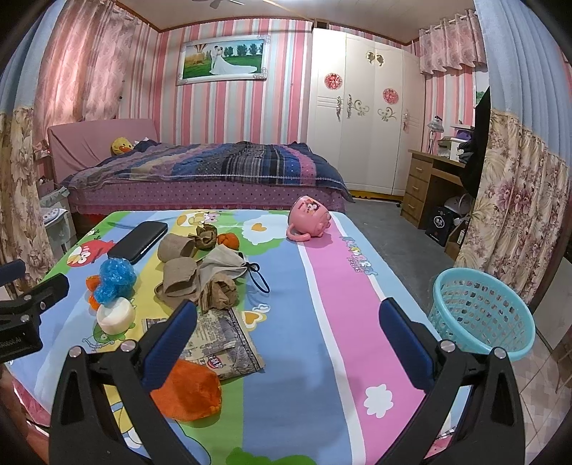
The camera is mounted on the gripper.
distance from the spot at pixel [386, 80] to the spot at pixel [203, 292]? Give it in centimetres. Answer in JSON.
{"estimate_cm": 298}
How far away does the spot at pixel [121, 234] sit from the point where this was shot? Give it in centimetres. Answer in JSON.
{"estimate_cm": 42}
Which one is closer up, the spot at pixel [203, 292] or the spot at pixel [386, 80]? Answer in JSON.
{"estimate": "spot at pixel [203, 292]"}
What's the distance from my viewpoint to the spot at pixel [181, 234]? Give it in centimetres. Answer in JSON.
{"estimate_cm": 45}
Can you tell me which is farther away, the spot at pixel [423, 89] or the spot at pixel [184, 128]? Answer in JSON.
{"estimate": "spot at pixel [184, 128]"}
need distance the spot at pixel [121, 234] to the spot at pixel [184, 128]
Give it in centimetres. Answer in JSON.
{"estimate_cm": 299}
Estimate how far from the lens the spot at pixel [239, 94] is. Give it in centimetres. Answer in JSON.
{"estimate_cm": 258}
